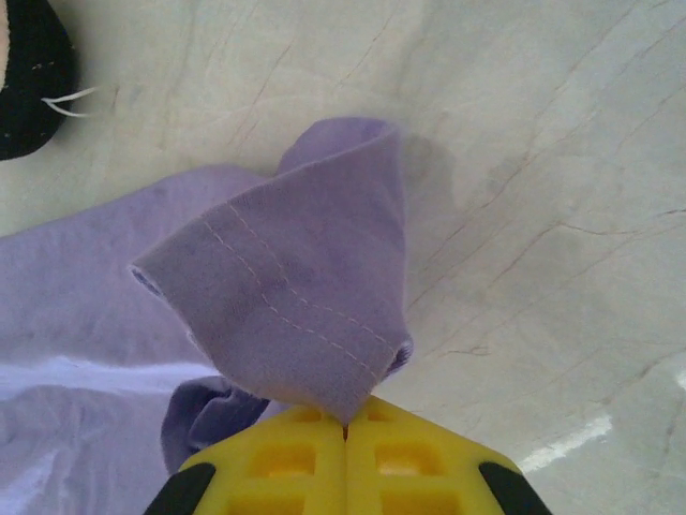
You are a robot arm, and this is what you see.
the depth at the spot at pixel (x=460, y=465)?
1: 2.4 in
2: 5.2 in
1
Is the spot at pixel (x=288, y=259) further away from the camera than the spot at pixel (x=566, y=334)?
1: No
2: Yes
1
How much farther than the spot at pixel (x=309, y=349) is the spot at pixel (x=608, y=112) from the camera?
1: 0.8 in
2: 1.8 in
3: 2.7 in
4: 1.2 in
3
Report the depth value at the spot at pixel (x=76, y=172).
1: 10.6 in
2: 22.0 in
1
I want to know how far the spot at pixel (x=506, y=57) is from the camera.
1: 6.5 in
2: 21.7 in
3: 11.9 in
1
